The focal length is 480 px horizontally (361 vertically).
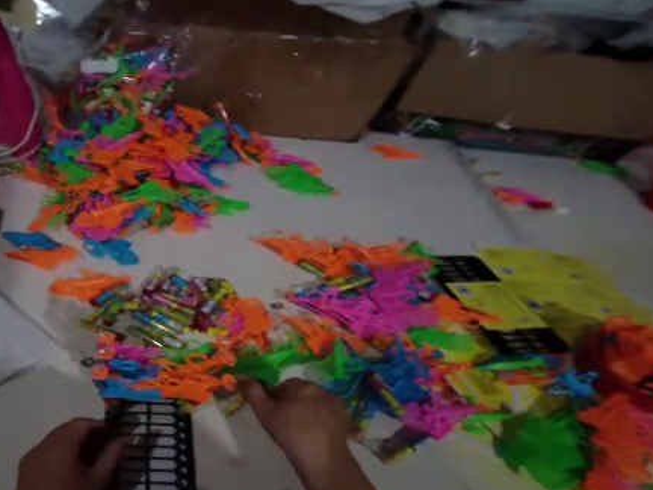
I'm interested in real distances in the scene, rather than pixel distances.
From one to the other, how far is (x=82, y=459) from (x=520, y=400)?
478 mm

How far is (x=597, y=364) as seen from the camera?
2.101 feet

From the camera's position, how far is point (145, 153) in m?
0.687

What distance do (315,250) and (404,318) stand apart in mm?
159

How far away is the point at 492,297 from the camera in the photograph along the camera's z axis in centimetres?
72.6

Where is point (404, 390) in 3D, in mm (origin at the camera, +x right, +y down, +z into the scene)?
(74, 191, 513)

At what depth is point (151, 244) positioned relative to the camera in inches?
24.37

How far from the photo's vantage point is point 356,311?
60.0cm

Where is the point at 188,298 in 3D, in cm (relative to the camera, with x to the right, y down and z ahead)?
(-15.3, 8.0, 53.9)

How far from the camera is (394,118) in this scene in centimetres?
104.1

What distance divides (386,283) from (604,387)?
0.849 feet

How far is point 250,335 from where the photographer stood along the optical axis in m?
0.529

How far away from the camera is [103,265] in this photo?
55.8 centimetres

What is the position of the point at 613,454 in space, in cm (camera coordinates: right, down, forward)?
(25.3, 26.3, 53.9)

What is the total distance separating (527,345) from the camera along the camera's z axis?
0.658 meters

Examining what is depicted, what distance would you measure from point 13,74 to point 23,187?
201 mm
